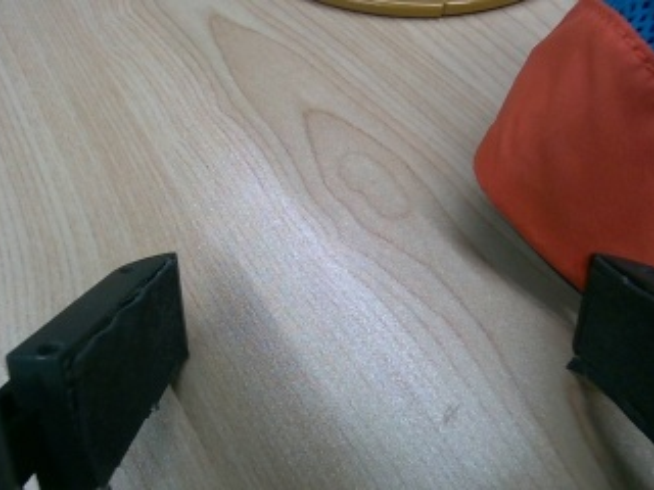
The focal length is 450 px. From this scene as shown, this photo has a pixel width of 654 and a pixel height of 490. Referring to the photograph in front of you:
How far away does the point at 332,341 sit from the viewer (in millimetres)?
100

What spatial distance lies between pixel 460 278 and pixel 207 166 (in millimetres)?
74

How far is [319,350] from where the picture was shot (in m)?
0.099

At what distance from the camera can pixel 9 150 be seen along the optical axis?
0.130m

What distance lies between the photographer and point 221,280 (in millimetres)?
108

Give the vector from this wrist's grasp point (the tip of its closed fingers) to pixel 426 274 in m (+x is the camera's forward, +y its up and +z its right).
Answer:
(-0.005, -0.001, 0.012)

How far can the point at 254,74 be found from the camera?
5.56 inches

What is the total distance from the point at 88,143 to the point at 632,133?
0.135 m

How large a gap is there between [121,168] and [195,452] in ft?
0.258

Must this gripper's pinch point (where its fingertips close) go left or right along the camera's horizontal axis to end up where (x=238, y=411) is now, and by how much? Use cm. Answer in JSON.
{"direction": "left", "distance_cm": 3.1}

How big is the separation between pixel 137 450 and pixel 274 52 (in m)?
0.121

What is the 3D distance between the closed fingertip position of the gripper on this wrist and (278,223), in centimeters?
2.8

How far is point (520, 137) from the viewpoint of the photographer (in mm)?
89

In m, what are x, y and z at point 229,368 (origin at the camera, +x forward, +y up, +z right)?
(0.098, -0.027, -0.021)

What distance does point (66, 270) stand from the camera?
0.111m

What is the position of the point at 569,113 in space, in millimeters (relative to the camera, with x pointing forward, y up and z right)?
(82, 25, 46)

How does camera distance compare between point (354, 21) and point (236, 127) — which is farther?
point (354, 21)

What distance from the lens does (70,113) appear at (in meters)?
0.136

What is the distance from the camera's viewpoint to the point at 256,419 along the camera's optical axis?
0.304 ft

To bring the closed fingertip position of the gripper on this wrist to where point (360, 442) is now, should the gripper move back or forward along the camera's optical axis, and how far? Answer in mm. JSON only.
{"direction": "back", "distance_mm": 22}

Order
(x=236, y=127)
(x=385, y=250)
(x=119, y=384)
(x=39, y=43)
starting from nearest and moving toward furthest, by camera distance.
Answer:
(x=119, y=384), (x=385, y=250), (x=236, y=127), (x=39, y=43)

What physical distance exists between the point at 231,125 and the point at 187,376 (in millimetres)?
72

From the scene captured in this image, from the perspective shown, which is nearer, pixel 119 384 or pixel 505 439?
pixel 119 384

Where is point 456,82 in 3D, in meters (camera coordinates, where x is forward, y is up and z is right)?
(0.137, 0.051, 0.040)

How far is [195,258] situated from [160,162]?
0.110 feet

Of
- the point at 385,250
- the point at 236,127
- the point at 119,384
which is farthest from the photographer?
the point at 236,127
